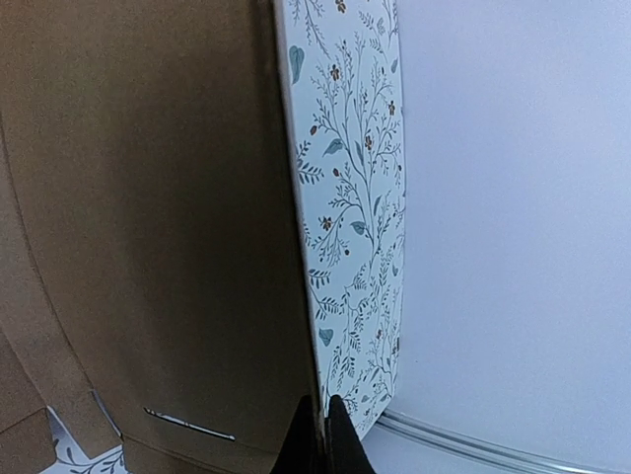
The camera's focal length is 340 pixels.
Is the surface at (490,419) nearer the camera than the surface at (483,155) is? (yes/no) No
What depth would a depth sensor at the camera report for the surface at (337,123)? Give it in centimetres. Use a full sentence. Measured from the camera, the surface at (337,123) is 29.5 centimeters away.
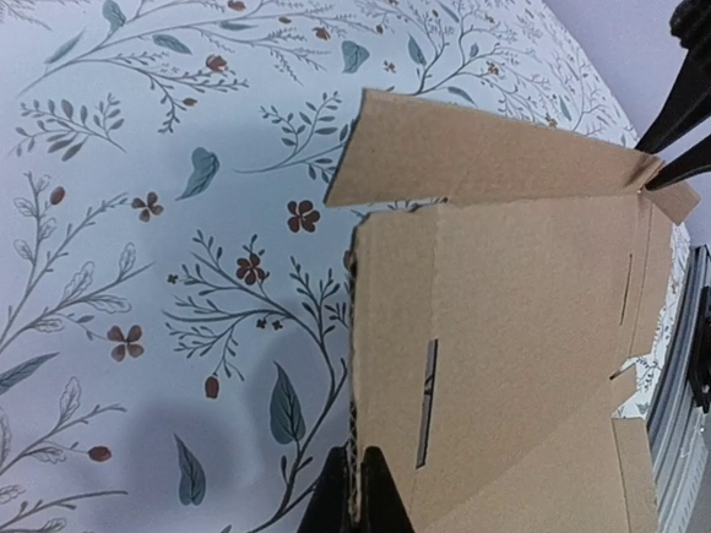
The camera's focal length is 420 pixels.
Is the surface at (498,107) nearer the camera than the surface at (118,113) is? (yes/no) No
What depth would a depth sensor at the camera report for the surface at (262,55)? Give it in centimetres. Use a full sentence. Measured from the camera, the surface at (262,55) is 20.4 centimeters away.
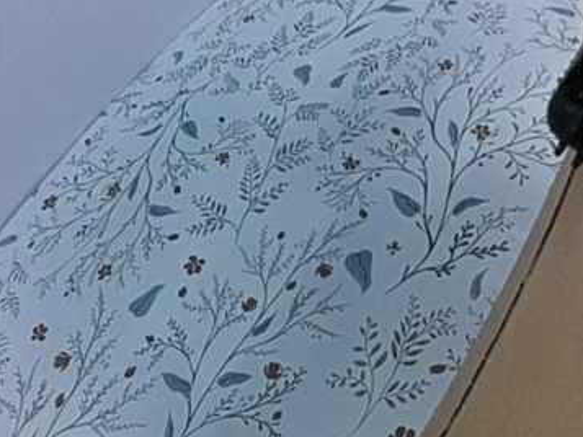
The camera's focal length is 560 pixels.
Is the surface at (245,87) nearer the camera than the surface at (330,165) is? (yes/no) No
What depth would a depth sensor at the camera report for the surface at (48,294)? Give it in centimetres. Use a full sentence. Measured from the camera, the surface at (48,294) is 43.5 centimeters away.
